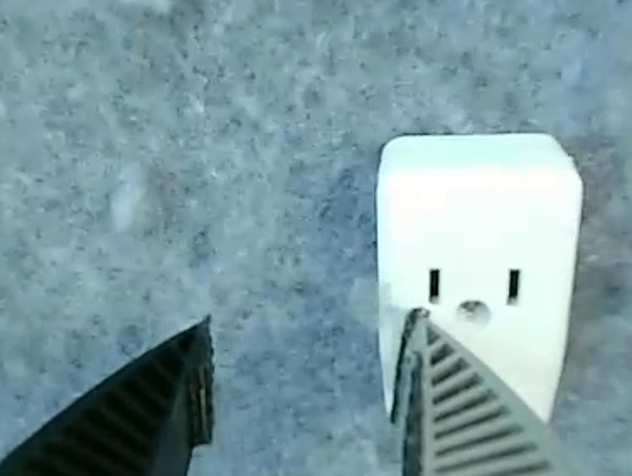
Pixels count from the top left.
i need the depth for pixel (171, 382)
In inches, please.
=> Approx. 4.5 in.
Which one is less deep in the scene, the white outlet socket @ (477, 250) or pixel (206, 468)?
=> The white outlet socket @ (477, 250).
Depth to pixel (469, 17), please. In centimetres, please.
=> Approx. 12.7 cm.
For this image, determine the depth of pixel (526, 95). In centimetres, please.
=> Approx. 13.2 cm.
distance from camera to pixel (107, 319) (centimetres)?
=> Approx. 15.0 cm.
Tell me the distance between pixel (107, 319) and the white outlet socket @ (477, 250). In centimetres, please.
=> Approx. 7.3 cm.
